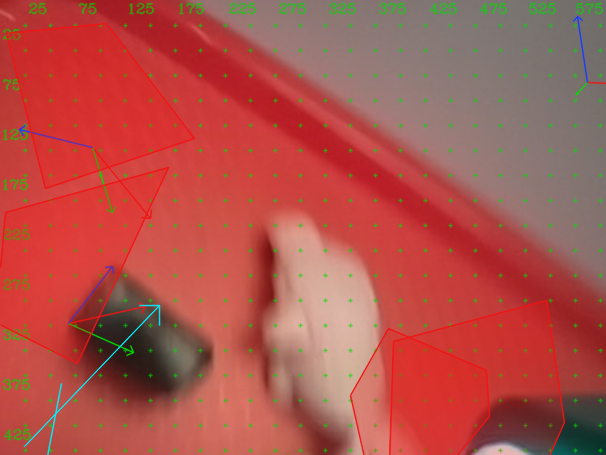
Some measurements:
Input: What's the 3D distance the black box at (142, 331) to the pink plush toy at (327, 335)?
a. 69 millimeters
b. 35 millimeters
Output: a. 69 millimeters
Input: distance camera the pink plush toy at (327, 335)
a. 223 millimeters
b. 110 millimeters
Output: a. 223 millimeters
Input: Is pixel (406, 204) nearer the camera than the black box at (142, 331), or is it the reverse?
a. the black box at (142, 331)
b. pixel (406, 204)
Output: a. the black box at (142, 331)
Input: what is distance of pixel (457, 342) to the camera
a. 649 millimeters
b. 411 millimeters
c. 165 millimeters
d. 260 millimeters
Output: d. 260 millimeters
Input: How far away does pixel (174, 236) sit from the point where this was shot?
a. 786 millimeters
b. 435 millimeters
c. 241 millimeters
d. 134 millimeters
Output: c. 241 millimeters
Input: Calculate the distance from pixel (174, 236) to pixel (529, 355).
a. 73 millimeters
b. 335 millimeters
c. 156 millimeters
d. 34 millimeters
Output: c. 156 millimeters
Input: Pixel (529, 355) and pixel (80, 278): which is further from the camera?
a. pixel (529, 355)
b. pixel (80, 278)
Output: a. pixel (529, 355)
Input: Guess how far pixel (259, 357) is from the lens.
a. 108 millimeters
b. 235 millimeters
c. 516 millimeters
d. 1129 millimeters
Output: b. 235 millimeters
